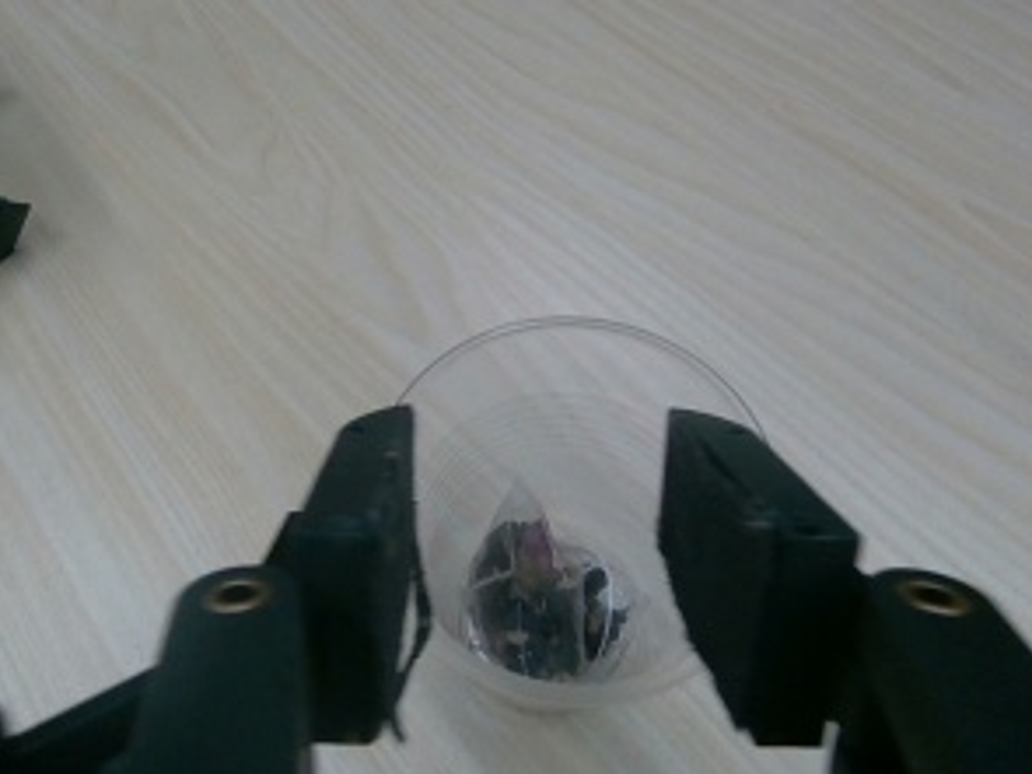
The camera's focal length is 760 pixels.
The dark tea bag is approximately 2 inches in width.
From the viewpoint of this photo, the dark tea bag is 8 inches away.
